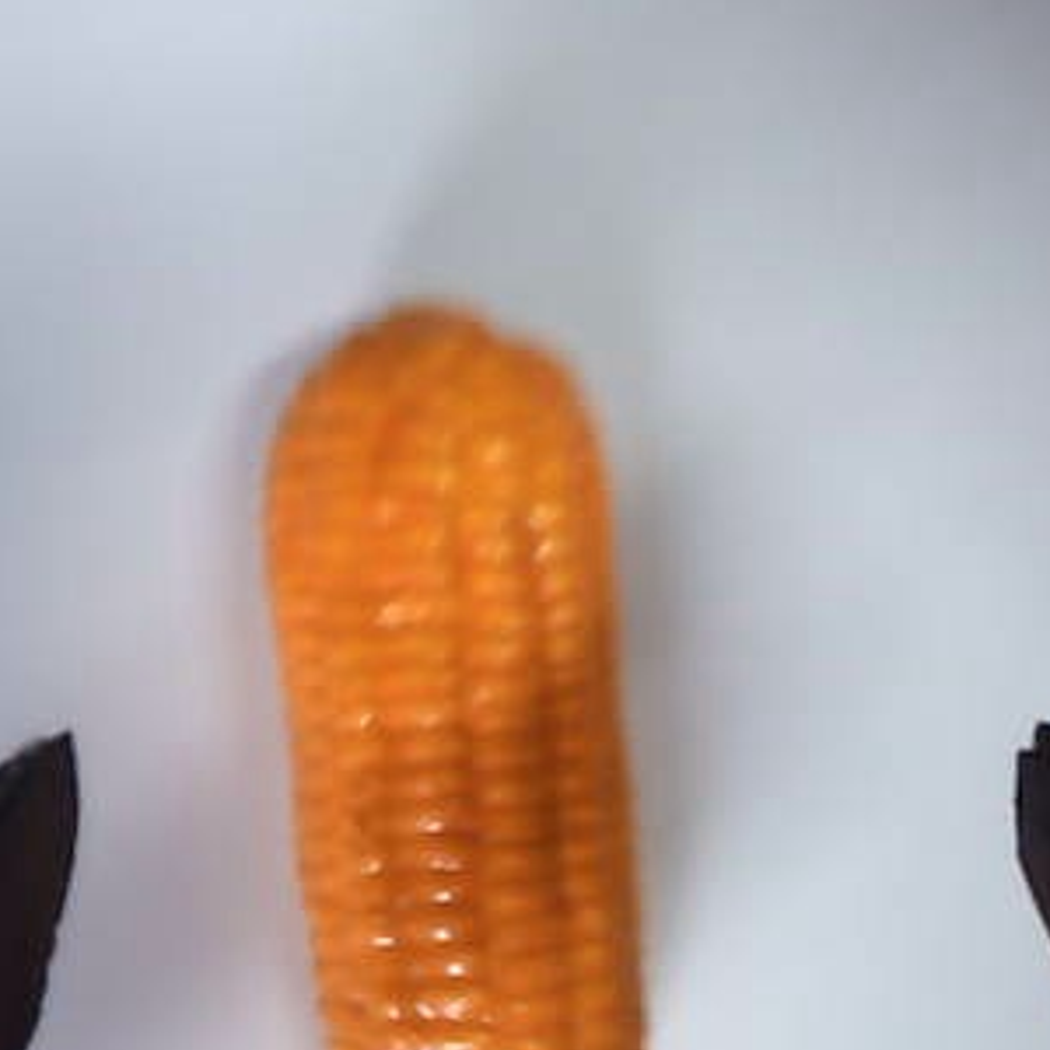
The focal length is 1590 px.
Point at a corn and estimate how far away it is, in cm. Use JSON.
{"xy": [453, 782], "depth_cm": 19.6}
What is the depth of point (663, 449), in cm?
26.6
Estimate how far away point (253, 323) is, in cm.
26.2
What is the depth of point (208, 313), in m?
0.262
